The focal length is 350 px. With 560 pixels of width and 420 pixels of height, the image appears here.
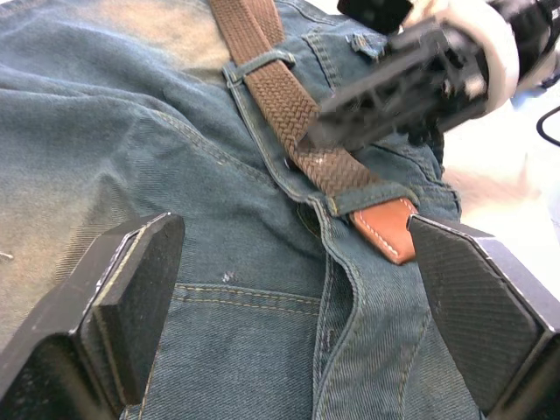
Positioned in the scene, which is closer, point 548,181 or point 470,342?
point 470,342

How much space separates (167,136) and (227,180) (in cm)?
5.1

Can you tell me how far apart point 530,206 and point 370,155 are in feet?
0.474

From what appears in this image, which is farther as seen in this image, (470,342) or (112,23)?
(112,23)

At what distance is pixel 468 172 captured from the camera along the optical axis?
269 millimetres

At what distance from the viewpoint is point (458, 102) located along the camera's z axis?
6.67 inches

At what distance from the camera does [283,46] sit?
0.913 ft

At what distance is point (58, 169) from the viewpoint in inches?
8.01

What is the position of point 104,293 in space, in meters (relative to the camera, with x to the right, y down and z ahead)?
(-0.031, 0.015, 0.060)

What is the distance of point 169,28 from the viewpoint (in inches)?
11.92

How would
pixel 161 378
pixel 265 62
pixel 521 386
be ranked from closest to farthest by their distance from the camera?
1. pixel 521 386
2. pixel 161 378
3. pixel 265 62

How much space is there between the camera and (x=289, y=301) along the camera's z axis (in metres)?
0.170

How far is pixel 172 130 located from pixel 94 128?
0.160 ft

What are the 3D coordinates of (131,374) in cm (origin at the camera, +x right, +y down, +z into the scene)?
(-2.9, 3.2, 6.6)

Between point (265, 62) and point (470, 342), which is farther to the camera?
point (265, 62)

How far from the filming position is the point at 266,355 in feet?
0.517

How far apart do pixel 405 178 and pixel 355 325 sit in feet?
0.346

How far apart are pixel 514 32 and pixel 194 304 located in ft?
0.686

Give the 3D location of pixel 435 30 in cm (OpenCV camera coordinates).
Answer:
(7.5, -8.6, 16.4)

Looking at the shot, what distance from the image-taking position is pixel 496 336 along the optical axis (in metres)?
0.065

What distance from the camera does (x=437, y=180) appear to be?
0.212m

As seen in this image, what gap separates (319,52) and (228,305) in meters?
0.206

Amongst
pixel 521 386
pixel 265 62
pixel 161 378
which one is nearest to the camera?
pixel 521 386
